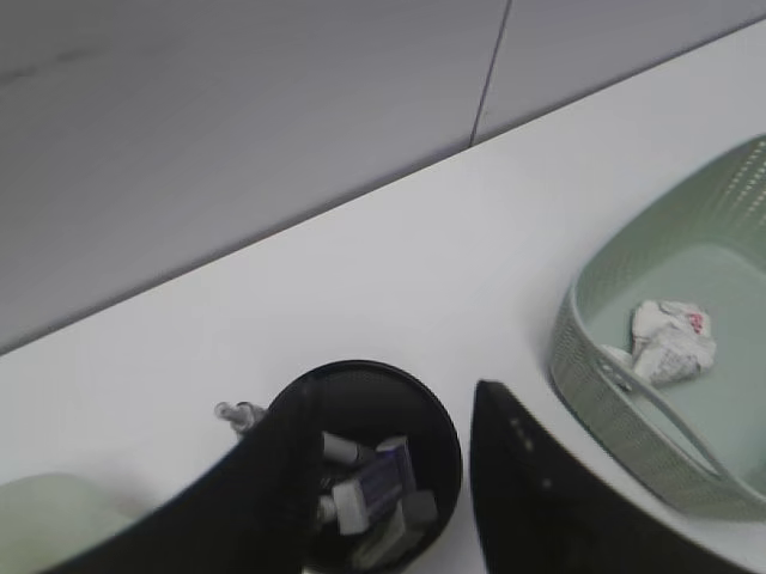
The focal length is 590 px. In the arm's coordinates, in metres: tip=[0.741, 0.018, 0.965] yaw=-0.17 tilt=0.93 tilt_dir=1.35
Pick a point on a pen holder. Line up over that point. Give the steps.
Pen holder: at (359, 460)
Going straight down, the gripper lands at: (366, 515)
Offset right in the image ~ -0.003 m
Offset up in the image ~ 0.021 m
Image right, in the arm's axes = (cos(yaw), sin(yaw)) = (cos(-0.17), sin(-0.17)) = (0.986, -0.169)
Image up, in the arm's axes = (-sin(yaw), cos(yaw)) = (0.169, 0.986)
Move = offset right * image right + offset up * image up = -0.003 * (0.986, -0.169) + 0.021 * (0.169, 0.986) = (0.001, 0.021) m
Target = tip + move = (0.741, 0.018) + (0.001, 0.021) = (0.742, 0.039) m
Distance to move = sqrt(0.001**2 + 0.021**2) = 0.021 m
Lined up before the move (within 0.02 m)? 0.021 >= 0.02, so no
